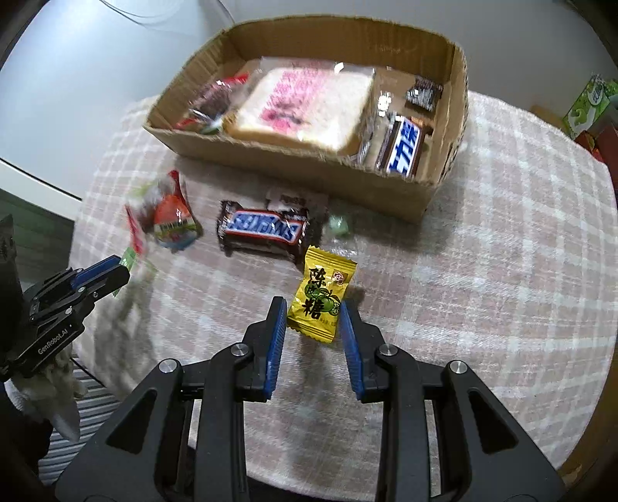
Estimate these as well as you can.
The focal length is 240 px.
Estimate depth: pixel x=270, y=382. Reply in plain English. Pixel x=270, y=382 sits 7.0 centimeters from the camera.
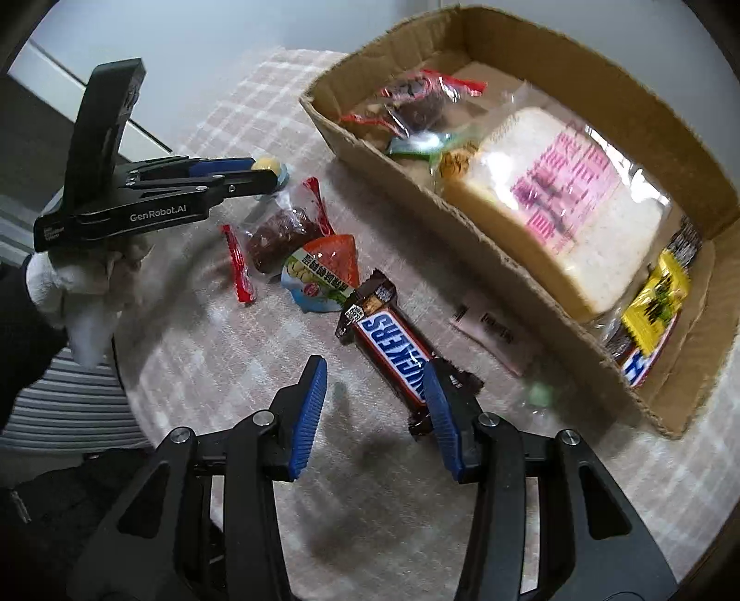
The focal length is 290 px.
Estimate depth: pixel x=550, y=154. Reply in plain English. Pixel x=550, y=154 sits 10.3 centimeters from the camera.
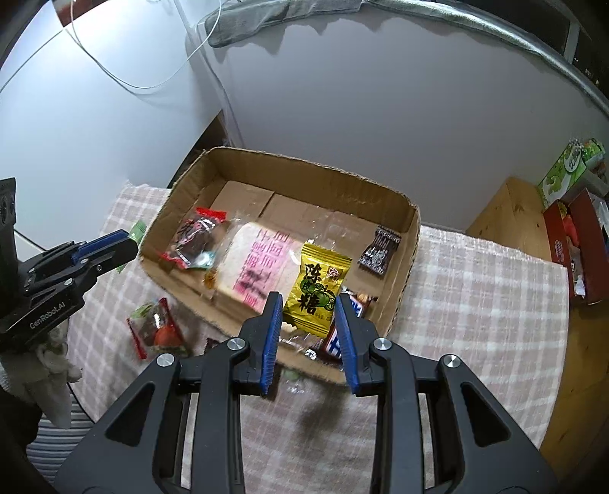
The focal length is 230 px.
Estimate depth: pixel x=454, y=271. Reply in plain English. Pixel x=454, y=271 sits 21.9 centimeters from the camera.
